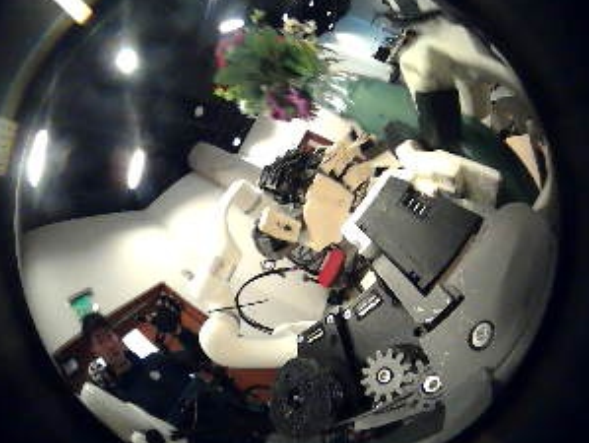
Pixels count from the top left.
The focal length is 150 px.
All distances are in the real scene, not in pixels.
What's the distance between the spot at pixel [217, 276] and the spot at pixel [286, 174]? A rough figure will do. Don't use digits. thirty-one centimetres
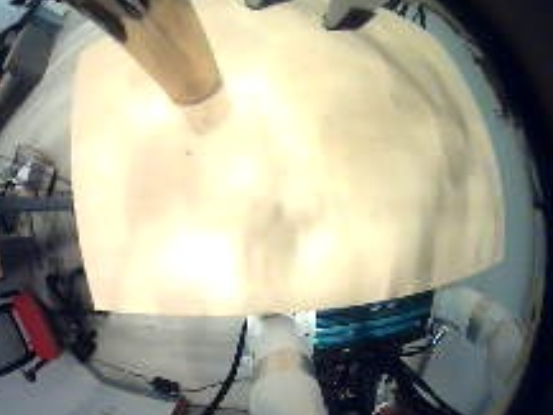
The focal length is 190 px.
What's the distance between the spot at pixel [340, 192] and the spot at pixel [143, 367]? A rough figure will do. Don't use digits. one hundred eighty-four centimetres
